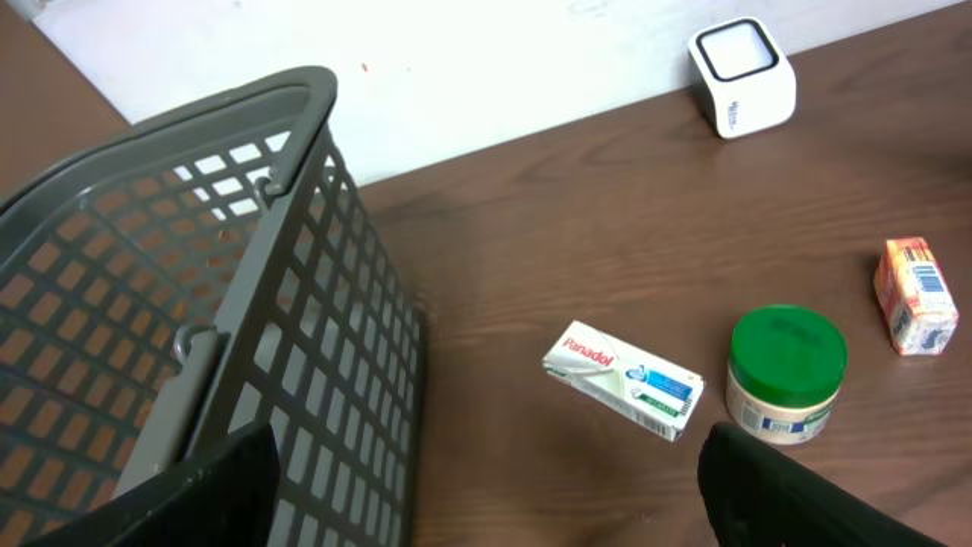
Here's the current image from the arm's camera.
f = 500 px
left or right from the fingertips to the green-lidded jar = right
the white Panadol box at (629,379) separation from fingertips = 317 millimeters
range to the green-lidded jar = 307 millimeters
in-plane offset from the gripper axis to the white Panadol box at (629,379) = 110 millimeters to the right / 173 millimeters down
